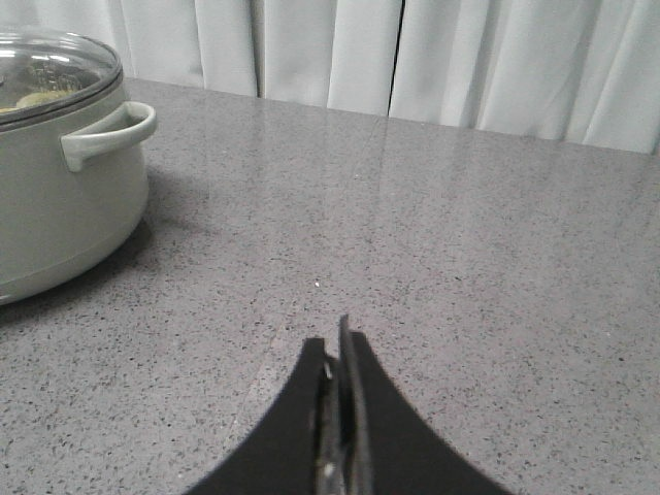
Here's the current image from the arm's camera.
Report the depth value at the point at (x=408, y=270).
43.1cm
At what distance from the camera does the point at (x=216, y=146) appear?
61.4cm
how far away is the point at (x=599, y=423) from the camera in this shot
31.4cm
